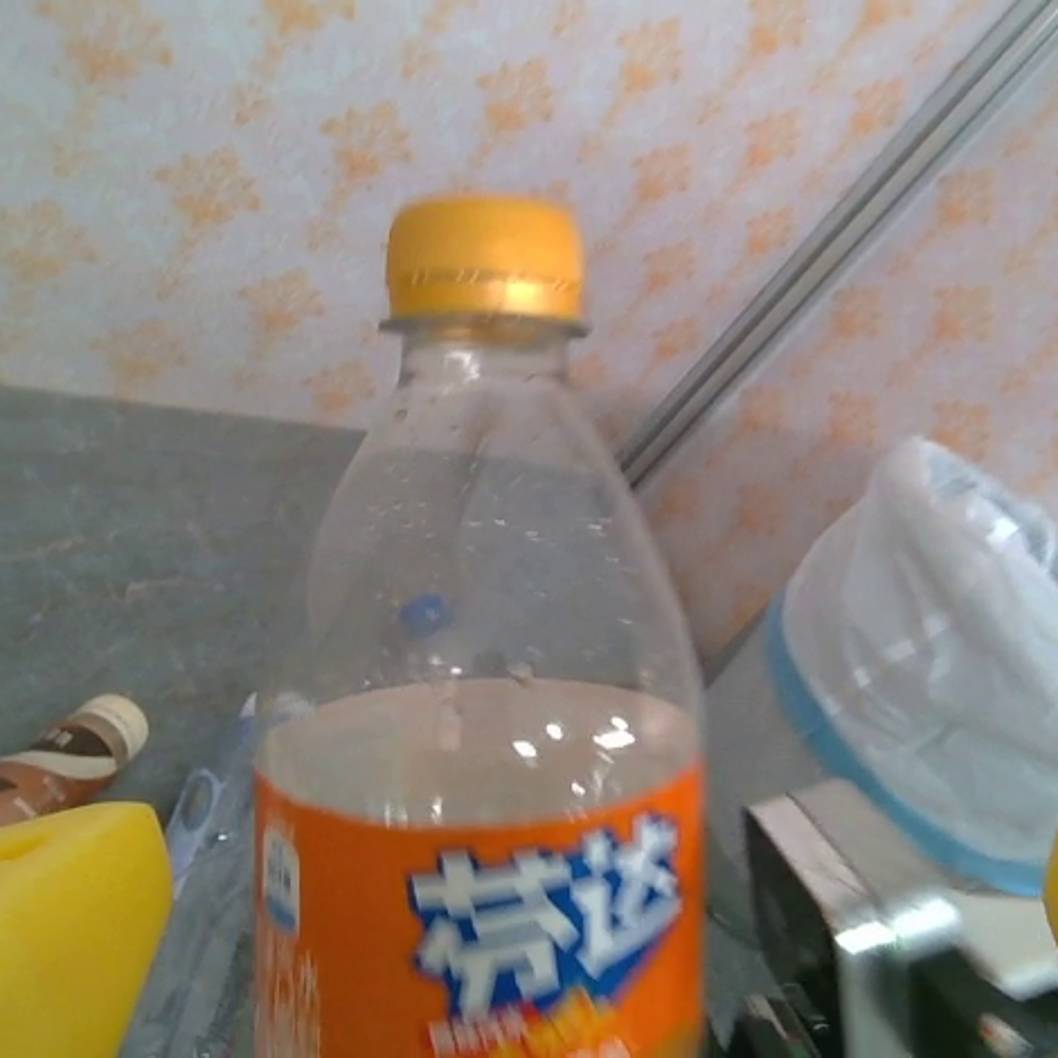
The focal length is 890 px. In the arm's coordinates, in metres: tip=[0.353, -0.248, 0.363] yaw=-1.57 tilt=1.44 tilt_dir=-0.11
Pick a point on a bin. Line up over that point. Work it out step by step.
Bin: pixel (966, 678)
Spot straight below the gripper: (437, 978)
Gap right in the picture ~ 0.290 m
Gap up in the picture ~ 0.259 m
Picture right, in the arm's axes = (cos(yaw), sin(yaw)) = (cos(-1.57), sin(-1.57)) = (0.001, -1.000)
Picture up, in the arm's axes = (-sin(yaw), cos(yaw)) = (1.000, 0.001)
Move = gap right * picture right + gap up * picture up = 0.290 * (0.001, -1.000) + 0.259 * (1.000, 0.001) = (0.259, -0.290) m
New position = tip + move = (0.353, -0.248) + (0.259, -0.290) = (0.612, -0.538) m
Length of the move = sqrt(0.259**2 + (-0.290)**2) = 0.389 m
Already lined up (within 0.02 m)? 0.389 >= 0.02, so no
